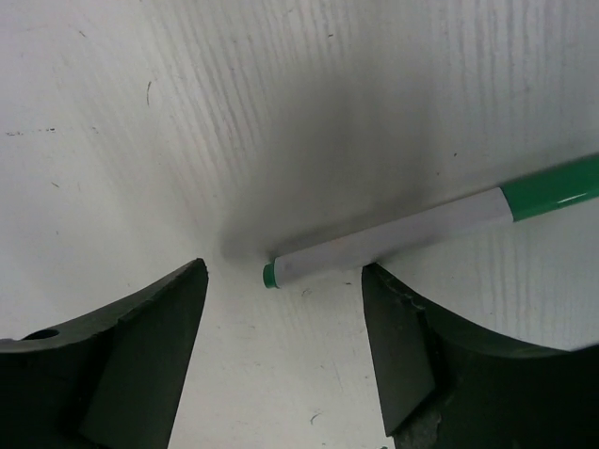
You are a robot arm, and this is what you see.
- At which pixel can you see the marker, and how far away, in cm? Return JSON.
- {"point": [394, 239], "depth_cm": 13.9}
